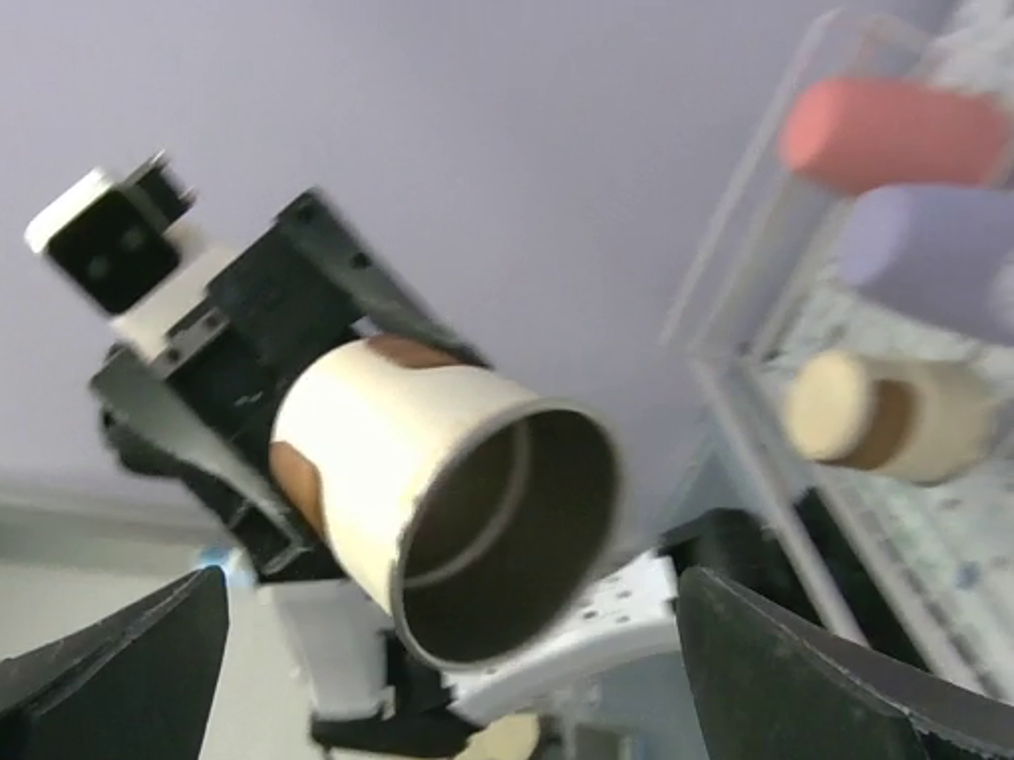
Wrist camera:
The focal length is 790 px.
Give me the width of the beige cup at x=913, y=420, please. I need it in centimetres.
6.4 centimetres
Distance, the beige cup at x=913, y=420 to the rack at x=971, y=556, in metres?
0.121 metres
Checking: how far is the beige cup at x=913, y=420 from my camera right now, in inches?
16.9 inches
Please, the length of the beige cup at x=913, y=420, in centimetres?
11.6 centimetres
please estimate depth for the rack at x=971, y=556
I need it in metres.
0.486 metres
